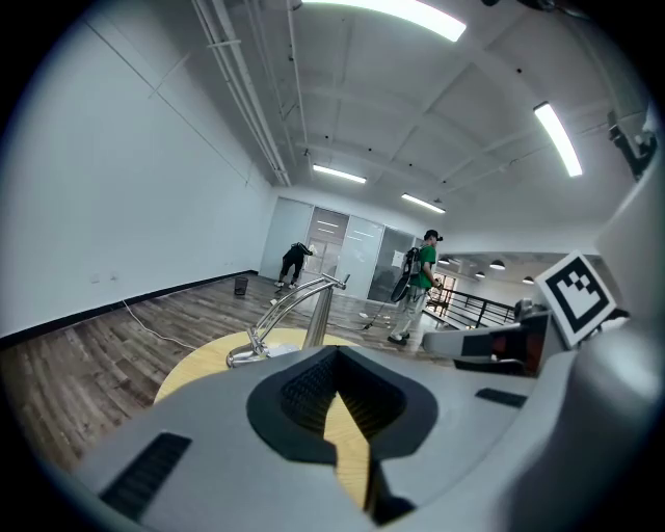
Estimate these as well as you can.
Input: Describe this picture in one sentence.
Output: A wide-angle view past a grey gripper shows a metal rack on a round wooden surface, with two people further back in a large white-walled room.
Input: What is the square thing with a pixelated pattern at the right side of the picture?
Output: It is a black and white printed marker tag.
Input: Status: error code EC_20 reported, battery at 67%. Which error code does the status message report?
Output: EC_20
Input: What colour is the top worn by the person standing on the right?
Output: Green
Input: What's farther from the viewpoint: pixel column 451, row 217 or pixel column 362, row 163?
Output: pixel column 451, row 217
